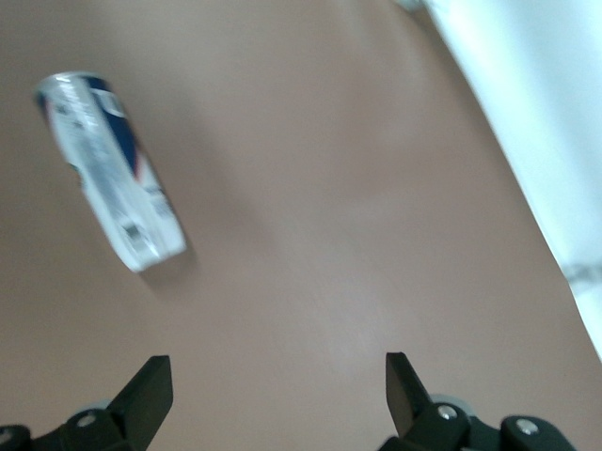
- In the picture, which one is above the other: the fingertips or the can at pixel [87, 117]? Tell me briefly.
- The can at pixel [87, 117] appears above the fingertips in the picture.
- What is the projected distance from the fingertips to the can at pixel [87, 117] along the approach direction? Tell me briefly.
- The can at pixel [87, 117] is 8.6 inches ahead.
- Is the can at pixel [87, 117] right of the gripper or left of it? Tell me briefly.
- Left, judging by the image.
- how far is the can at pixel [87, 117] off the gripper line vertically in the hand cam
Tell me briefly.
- I'd say 5.7 inches up.
